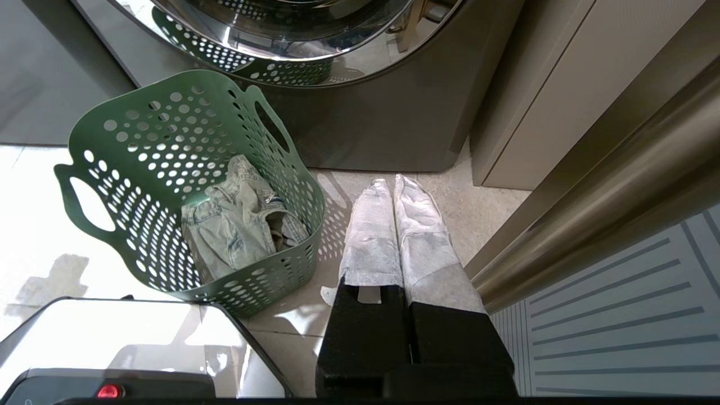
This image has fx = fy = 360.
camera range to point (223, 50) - 0.554 metres
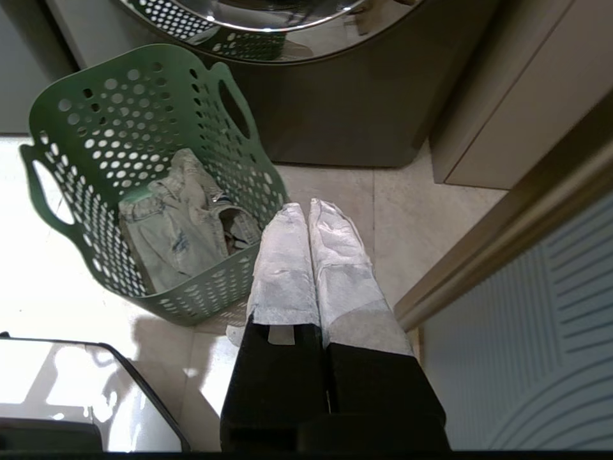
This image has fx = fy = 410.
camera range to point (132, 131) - 0.741 metres
